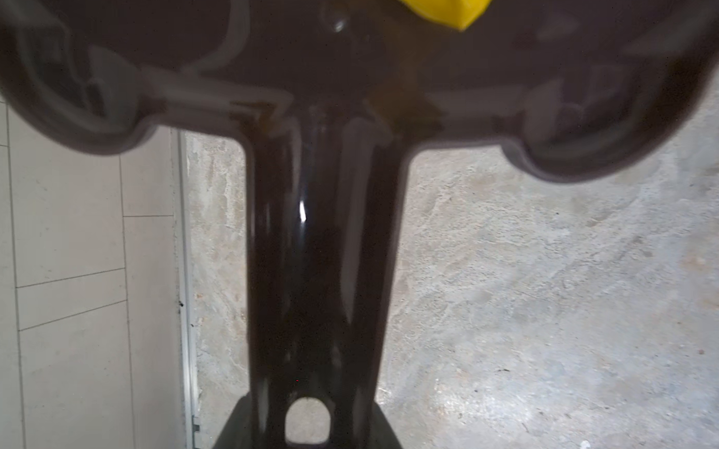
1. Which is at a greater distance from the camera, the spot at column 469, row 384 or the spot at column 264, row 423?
That would be the spot at column 469, row 384.
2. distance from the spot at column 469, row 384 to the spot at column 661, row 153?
It's about 25.1 cm.
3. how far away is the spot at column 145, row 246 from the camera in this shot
Depth: 41.6 cm.
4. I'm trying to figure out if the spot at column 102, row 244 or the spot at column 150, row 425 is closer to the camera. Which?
The spot at column 102, row 244 is closer.
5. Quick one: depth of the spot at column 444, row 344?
About 37.1 cm.
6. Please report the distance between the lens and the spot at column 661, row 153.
Roughly 33.8 cm from the viewpoint.
